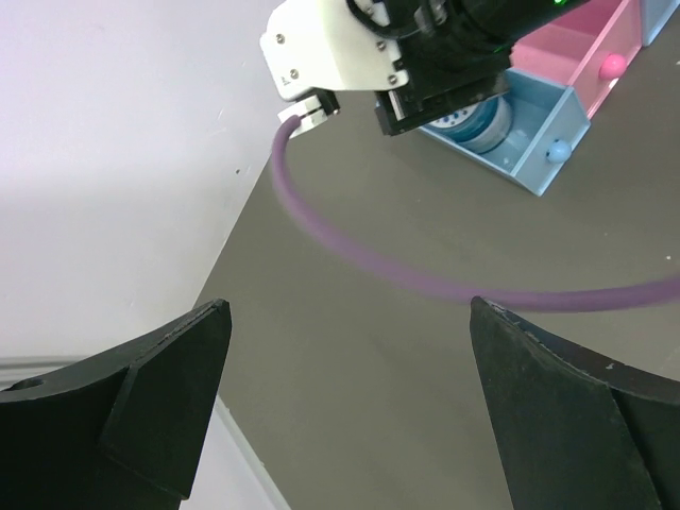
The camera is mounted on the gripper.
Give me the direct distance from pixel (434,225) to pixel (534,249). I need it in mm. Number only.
103

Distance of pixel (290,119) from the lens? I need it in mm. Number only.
236

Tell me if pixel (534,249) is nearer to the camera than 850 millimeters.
yes

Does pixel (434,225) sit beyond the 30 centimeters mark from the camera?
yes

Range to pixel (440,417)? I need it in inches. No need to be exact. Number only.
16

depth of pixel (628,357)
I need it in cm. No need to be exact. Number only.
32

